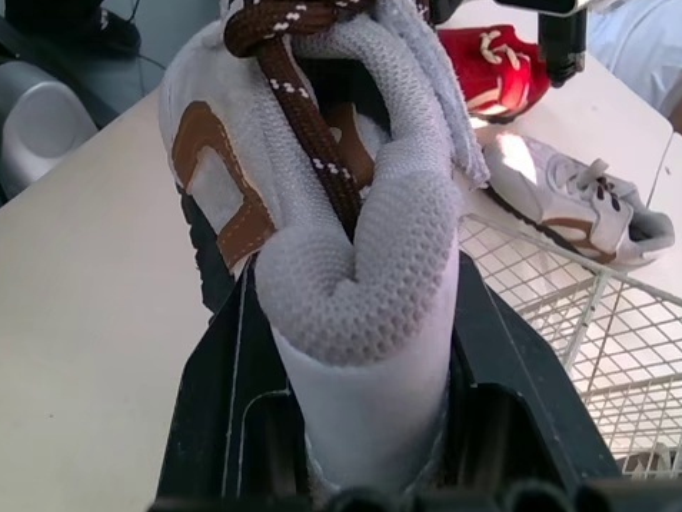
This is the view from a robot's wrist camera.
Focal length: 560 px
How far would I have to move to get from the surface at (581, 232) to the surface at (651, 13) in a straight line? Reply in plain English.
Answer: Estimated: 28.2 inches.
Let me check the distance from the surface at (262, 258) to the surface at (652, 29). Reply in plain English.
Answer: Best guess: 42.9 inches.
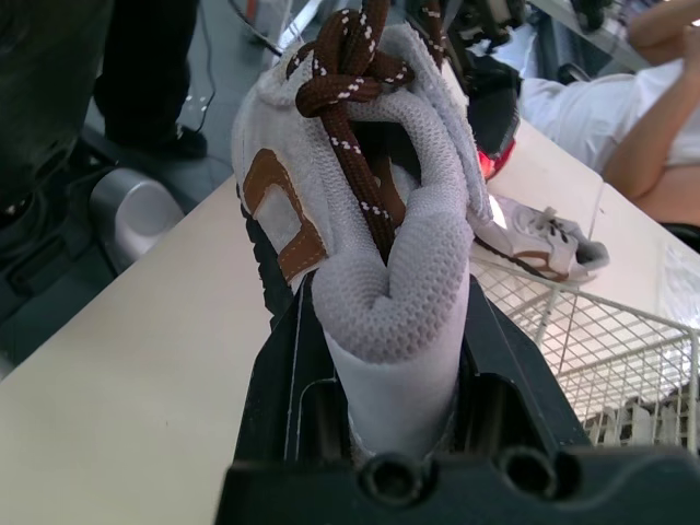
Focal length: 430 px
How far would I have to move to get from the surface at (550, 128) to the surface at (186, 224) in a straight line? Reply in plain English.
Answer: Estimated: 35.8 inches.
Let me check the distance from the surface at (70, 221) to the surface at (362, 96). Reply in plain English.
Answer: Best guess: 17.6 inches.
